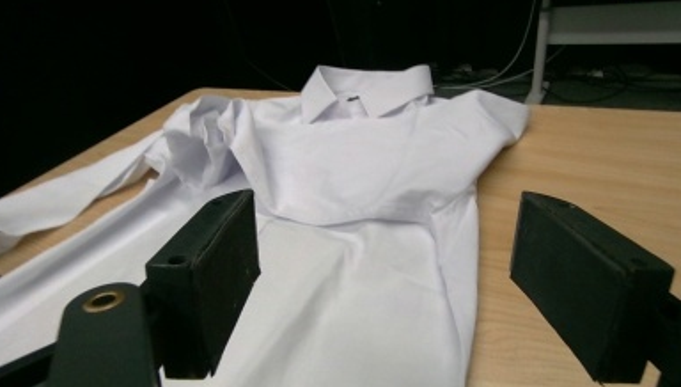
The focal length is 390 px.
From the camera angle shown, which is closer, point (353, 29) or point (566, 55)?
point (353, 29)

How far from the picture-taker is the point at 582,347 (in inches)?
2.91

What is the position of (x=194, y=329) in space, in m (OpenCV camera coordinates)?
(-0.026, 0.024, 0.069)

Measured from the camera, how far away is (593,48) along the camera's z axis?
174.5 cm

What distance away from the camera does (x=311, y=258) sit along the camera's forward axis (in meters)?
0.313

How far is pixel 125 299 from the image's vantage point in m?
0.064

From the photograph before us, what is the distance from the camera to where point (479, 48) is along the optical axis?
1.976m

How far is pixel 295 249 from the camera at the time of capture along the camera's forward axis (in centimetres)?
32.5

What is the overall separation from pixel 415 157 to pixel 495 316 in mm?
162

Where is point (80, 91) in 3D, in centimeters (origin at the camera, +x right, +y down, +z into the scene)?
(-68.6, -27.0, 102.5)

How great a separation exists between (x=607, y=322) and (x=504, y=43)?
6.923 ft

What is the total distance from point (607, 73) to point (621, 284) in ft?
6.932

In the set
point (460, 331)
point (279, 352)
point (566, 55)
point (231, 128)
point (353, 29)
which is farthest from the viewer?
point (566, 55)

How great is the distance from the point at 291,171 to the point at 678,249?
0.323 m

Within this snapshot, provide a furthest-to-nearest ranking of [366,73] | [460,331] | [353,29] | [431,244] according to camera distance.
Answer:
[353,29]
[366,73]
[431,244]
[460,331]

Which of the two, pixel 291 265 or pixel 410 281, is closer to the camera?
pixel 410 281

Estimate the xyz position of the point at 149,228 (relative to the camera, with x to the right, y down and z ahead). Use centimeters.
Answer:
(-19.4, 3.5, 39.7)

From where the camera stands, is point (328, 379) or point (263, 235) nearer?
point (328, 379)

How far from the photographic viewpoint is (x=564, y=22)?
4.940ft

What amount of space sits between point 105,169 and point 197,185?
0.491 ft

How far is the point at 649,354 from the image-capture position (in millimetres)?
66

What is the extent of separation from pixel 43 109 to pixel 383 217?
102.7cm

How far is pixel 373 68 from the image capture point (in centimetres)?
160.5
